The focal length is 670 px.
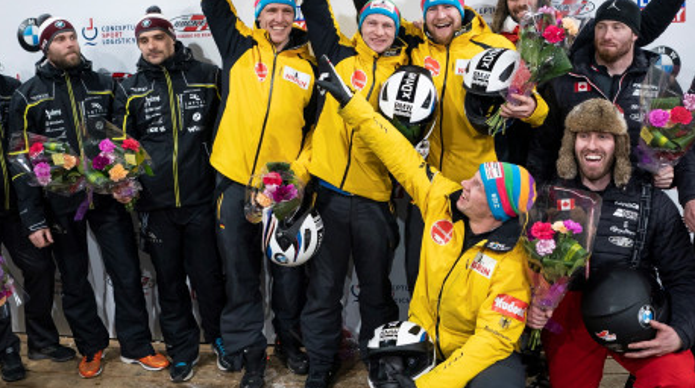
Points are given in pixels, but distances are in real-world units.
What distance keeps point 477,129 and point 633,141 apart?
0.75 m

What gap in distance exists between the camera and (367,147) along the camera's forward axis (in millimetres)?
3461

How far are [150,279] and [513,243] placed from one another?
285 cm

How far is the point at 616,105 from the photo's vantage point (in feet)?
10.5

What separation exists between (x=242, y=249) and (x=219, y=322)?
0.64 meters

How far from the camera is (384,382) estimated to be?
2.78 metres

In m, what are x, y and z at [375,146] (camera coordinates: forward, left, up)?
(3.16, -0.13, 0.23)

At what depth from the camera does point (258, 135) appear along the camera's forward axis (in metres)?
3.77

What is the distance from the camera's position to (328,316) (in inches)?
150

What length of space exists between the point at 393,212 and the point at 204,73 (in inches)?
56.0

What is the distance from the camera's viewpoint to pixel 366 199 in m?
3.62

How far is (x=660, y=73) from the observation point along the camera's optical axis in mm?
3085

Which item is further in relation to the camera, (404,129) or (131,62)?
(131,62)

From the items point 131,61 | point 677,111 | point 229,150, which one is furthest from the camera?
point 131,61

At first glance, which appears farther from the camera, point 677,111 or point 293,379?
point 293,379

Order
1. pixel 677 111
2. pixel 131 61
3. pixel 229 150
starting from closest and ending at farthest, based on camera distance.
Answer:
1. pixel 677 111
2. pixel 229 150
3. pixel 131 61

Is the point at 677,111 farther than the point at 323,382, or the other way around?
the point at 323,382

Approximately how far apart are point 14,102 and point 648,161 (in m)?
3.48

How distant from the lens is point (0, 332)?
4221 millimetres

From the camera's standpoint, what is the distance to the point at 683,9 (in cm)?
409

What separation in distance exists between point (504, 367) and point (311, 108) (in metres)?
1.80

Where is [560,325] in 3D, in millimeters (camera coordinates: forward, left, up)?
(3210, -1002, -613)

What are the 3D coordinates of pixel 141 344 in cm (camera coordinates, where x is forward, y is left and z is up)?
(432, 130, -95)
